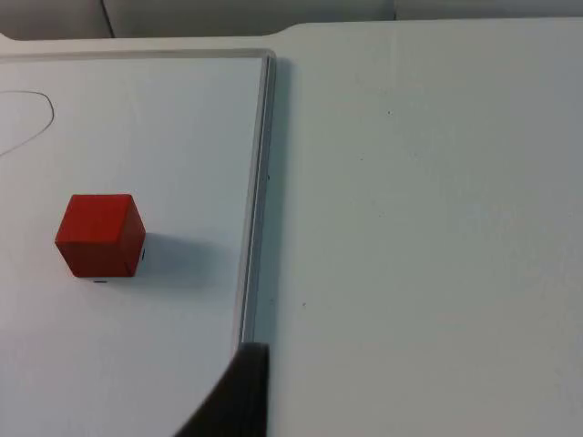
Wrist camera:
0.1 m wide hole, the red cube seen at (98, 235) pass or not
(Y/N)

Y

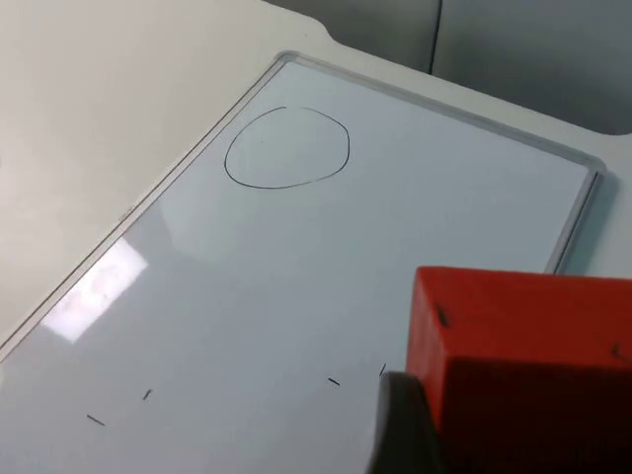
0.05 m wide hole, the circle seen at (287, 147) pass or not
(Y/N)

N

